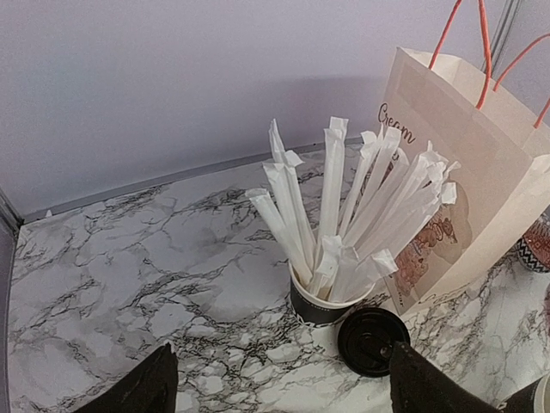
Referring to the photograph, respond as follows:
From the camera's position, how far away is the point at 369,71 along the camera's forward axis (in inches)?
20.53

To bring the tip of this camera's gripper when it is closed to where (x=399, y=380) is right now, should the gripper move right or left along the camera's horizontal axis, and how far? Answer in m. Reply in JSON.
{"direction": "right", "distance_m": 0.040}

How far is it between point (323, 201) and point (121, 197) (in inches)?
14.55

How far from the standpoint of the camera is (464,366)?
30.1 cm

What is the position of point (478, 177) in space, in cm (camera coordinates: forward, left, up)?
(20.8, -17.0, 3.0)

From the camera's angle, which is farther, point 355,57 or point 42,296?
point 355,57

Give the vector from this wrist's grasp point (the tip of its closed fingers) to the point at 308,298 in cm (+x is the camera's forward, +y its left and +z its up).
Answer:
(16.5, -2.5, -2.6)

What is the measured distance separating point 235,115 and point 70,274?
0.378 m

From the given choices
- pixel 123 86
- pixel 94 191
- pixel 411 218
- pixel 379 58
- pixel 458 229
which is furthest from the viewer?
pixel 379 58

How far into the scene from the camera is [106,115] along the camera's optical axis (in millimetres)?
385

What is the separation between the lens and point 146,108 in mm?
408

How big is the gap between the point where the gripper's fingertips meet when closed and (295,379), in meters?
0.244

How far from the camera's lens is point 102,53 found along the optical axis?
316 mm

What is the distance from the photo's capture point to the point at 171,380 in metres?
0.087

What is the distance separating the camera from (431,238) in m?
0.279

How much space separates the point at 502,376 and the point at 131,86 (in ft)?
2.279

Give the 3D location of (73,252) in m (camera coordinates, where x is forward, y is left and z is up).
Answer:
(0.371, 0.323, -0.063)

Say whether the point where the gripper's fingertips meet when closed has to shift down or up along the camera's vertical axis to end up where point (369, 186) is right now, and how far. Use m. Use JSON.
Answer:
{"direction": "up", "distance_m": 0.077}

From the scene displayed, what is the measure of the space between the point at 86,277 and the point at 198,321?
18.4cm

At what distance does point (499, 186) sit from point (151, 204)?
0.467m

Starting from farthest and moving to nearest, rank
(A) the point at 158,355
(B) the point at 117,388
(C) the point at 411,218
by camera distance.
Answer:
(C) the point at 411,218 > (A) the point at 158,355 > (B) the point at 117,388

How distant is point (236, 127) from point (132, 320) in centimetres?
36.3

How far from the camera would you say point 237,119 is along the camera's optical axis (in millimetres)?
495

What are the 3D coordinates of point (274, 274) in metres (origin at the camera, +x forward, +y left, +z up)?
(0.385, 0.008, -0.083)

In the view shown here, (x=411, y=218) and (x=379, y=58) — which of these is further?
(x=379, y=58)

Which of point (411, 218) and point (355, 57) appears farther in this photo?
point (355, 57)

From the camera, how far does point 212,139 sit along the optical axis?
50.6cm
